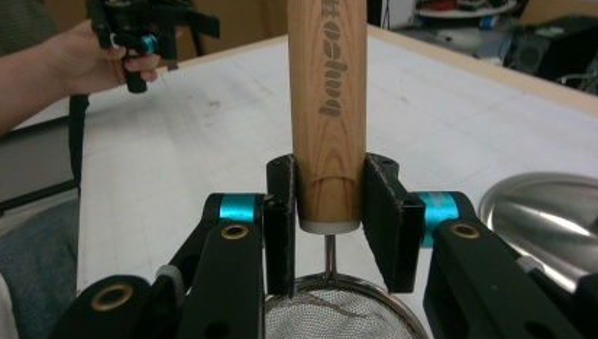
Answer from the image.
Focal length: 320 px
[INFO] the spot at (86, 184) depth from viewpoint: 32.6 centimetres
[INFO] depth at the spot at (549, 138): 31.1 centimetres
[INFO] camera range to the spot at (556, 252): 20.6 centimetres
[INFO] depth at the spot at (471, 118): 35.3 centimetres
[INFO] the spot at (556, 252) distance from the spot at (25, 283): 48.2 centimetres
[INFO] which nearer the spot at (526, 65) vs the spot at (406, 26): the spot at (526, 65)
